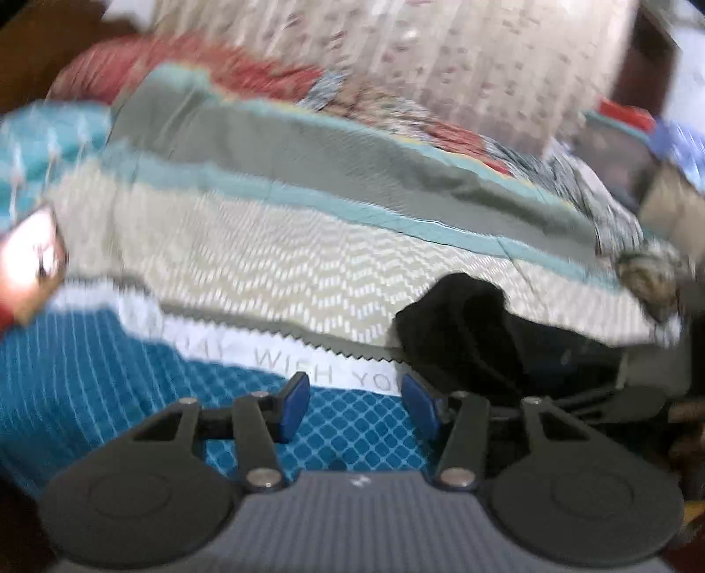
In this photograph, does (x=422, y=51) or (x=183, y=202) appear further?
(x=422, y=51)

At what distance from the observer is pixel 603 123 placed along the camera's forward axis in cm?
100.3

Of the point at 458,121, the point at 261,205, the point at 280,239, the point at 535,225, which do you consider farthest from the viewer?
the point at 458,121

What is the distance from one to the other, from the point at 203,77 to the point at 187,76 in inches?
1.69

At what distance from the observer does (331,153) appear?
2.033 ft

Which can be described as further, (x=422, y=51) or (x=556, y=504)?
(x=422, y=51)

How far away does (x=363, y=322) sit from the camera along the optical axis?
1.023 ft

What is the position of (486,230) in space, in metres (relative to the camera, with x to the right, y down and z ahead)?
(0.256, -0.145, 0.620)

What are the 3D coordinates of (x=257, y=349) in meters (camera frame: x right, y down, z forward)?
(-0.080, 0.037, 0.245)

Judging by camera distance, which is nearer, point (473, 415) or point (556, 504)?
point (556, 504)

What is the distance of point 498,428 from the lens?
0.278 ft

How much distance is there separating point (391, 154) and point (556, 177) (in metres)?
0.781

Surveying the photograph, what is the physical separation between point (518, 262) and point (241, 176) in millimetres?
507

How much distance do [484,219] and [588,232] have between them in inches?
14.20

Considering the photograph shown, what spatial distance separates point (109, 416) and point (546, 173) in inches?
53.27

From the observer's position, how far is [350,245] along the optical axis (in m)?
0.424

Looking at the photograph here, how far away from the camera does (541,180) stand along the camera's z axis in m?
0.916

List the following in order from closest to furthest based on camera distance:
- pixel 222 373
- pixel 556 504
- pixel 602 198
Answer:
pixel 556 504 → pixel 222 373 → pixel 602 198

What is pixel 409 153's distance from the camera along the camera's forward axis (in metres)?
0.655

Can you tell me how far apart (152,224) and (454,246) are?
0.456 m

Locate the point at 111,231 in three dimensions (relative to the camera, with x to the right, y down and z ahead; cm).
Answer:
(-30.9, -8.9, 31.4)

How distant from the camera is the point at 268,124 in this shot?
59.9 cm

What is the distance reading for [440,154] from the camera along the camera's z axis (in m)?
0.690
